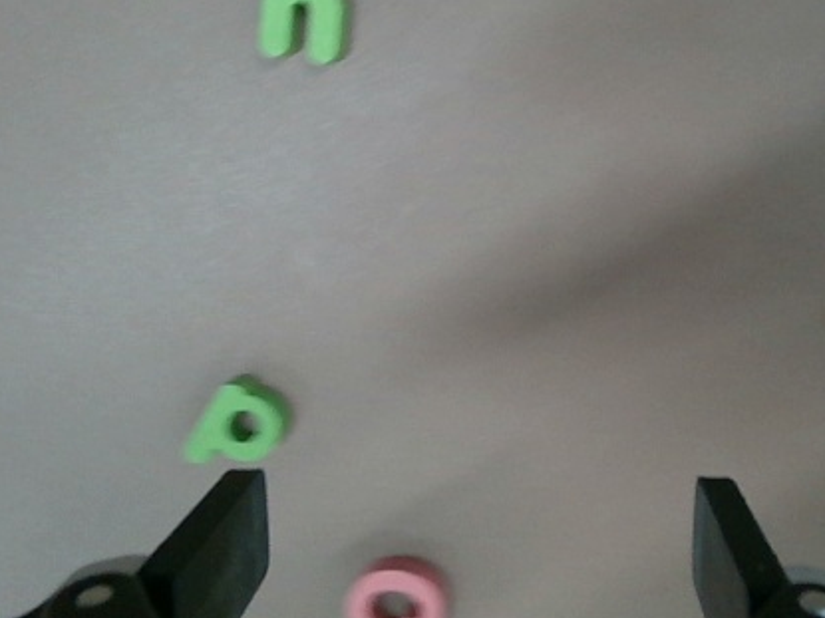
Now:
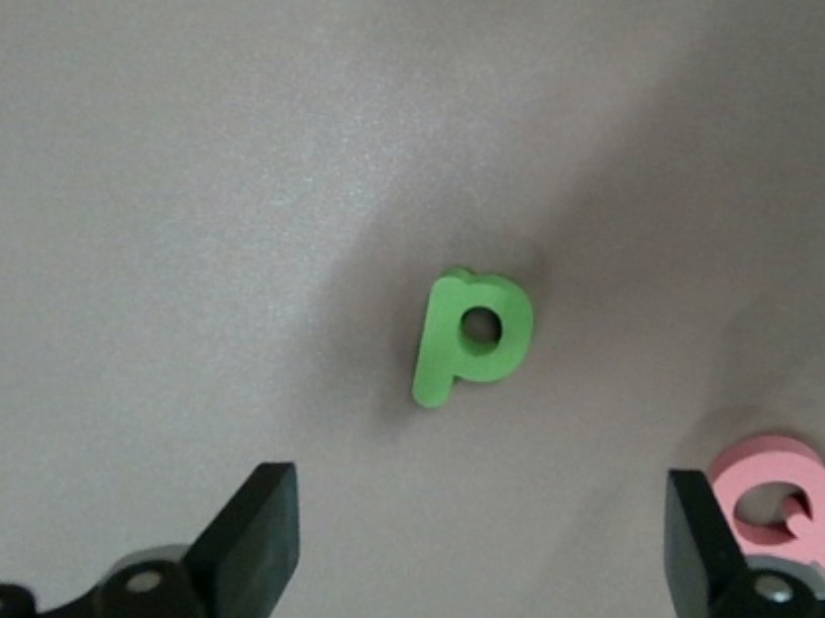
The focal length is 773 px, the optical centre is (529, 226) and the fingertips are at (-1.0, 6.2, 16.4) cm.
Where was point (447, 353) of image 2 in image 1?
[213, 432]
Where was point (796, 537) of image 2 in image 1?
out of view
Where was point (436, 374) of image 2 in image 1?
[201, 442]
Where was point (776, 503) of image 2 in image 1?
[401, 606]
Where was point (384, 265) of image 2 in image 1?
[197, 357]
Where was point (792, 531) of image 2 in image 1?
out of view
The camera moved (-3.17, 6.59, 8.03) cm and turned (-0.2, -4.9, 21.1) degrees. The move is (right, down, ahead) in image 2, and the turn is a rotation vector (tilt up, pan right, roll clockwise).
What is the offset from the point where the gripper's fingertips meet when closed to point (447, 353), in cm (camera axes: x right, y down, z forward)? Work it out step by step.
Match in image 1: (213, 432)
Lens distortion: small
With the camera's turn undone = (213, 432) rotated by (0.2, 4.9, -21.1) degrees = (378, 509)
Disparity in y = 509 - 353 = 156 px
Pixels from centre = 509 - 226 = 283 px
Depth = (focal length · move down - pixels from centre · move ahead) / disparity = (773 · 6.59 - 283 · 8.03) / 156 = (5094.07 - 2272.49) / 156 = 2821.58 / 156 = 18.1 cm
Right of the camera = (x - centre x) · depth / focal length = (447 - 529) · 18.1 / 773 = -1.9 cm
Down from the camera = (y - centre y) · depth / focal length = (353 - 226) · 18.1 / 773 = 3.0 cm
Offset = (right, down, depth) - fingertips = (-1.9, 3.0, 18.1) - (-1.0, 6.2, 16.4) = (-0.9, -3.2, 1.7) cm
Between the fingers? no
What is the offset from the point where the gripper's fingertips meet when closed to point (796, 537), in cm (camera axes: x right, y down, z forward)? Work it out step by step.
Match in image 1: out of view, so can't triangulate
Estimated depth ≈ 18.5 cm
Right of the camera = (x - centre x) · depth / focal length = (796 - 529) · 18.5 / 773 = 6.4 cm
Down from the camera = (y - centre y) · depth / focal length = (537 - 226) · 18.5 / 773 = 7.4 cm
Offset = (right, down, depth) - fingertips = (6.4, 7.4, 18.5) - (-1.0, 6.2, 16.4) = (7.4, 1.2, 2.1) cm
Between the fingers? no
